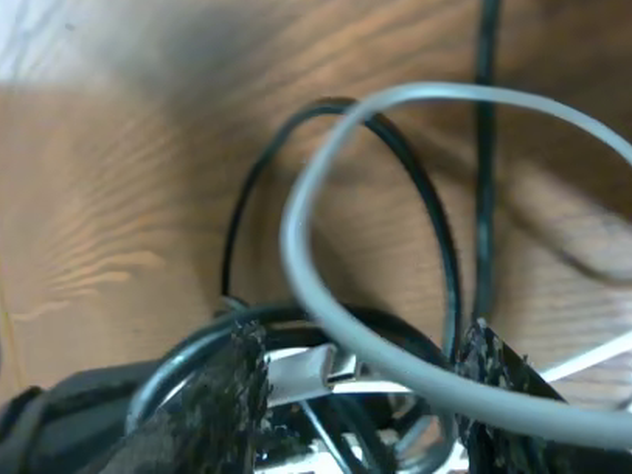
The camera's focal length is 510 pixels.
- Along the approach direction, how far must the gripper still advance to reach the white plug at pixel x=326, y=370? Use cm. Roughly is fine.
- 3 centimeters
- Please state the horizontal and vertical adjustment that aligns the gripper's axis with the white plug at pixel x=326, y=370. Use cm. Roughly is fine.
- left: 1 centimeter and down: 3 centimeters
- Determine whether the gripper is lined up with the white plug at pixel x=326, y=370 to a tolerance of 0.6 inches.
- no
